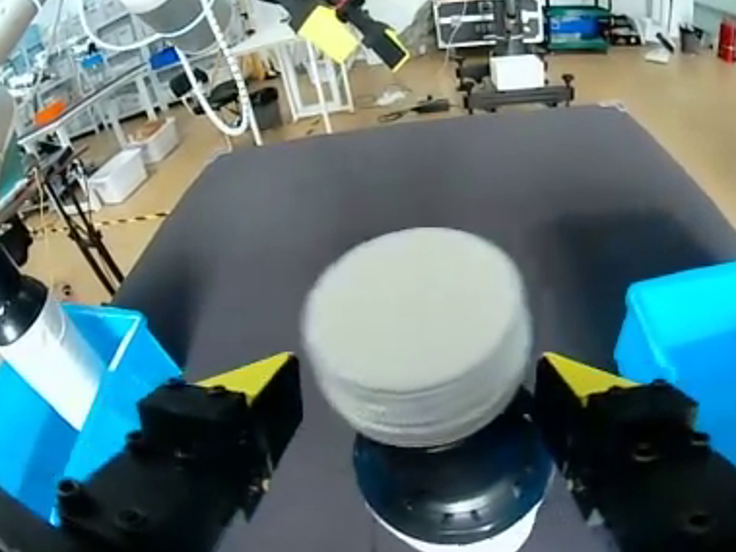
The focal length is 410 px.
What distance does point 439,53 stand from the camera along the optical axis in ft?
11.10

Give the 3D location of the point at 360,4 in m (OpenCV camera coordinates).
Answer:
(-0.017, -0.258, 0.335)

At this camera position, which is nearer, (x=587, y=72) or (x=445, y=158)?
(x=445, y=158)

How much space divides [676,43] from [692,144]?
241.3cm

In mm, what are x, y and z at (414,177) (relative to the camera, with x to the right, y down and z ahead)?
(54, -116, 473)

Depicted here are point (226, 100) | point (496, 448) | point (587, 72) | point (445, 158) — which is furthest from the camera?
point (587, 72)

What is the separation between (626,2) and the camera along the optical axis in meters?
2.97

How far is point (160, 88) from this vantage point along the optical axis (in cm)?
376.8

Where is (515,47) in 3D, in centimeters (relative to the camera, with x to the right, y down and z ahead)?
(84.7, -134.7, 204.6)

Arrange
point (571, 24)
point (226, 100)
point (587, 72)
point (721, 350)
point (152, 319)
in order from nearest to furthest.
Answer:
point (721, 350), point (152, 319), point (226, 100), point (587, 72), point (571, 24)

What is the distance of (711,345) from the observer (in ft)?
0.72

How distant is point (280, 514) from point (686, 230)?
0.42 m

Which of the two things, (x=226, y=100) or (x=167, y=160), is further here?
(x=167, y=160)

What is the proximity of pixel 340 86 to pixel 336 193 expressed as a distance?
2.75m

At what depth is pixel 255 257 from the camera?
42.5cm

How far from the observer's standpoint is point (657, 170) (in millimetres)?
388

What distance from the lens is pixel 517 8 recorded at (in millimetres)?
1881

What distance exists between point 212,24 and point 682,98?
299.6cm

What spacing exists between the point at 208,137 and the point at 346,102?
45.16 inches

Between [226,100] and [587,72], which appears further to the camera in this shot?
[587,72]

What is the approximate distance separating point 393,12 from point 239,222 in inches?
160.57

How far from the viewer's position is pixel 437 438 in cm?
7.3

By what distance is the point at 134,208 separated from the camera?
7.787 feet
